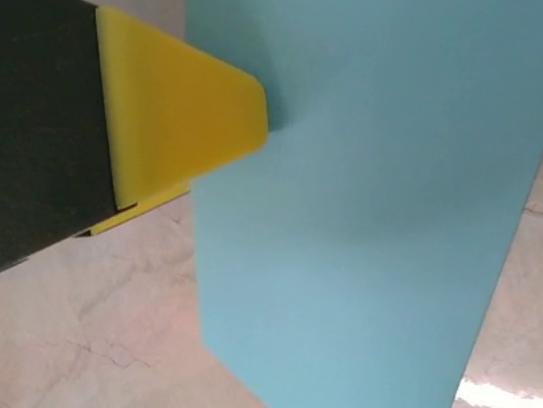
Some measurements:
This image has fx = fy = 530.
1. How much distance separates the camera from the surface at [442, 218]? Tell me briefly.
Close to 14.5cm.
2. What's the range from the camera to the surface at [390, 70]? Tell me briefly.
It's 15.1cm away.
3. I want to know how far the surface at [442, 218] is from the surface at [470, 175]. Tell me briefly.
Looks like 1.4cm.
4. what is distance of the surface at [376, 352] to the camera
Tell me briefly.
Roughly 16.4cm from the viewpoint.
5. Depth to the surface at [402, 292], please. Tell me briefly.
Approximately 15.6cm.
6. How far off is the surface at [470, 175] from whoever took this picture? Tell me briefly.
It's roughly 13.9cm from the lens.
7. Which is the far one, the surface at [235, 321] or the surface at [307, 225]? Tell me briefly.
That's the surface at [235, 321].
